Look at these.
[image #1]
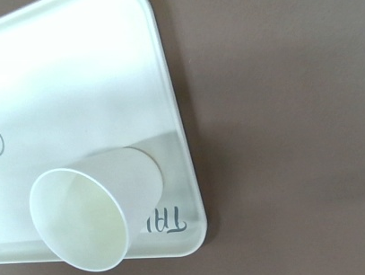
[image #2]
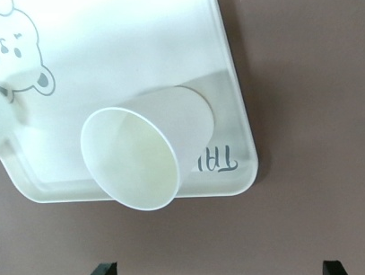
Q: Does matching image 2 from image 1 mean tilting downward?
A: Yes.
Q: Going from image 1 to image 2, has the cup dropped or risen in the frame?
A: Risen.
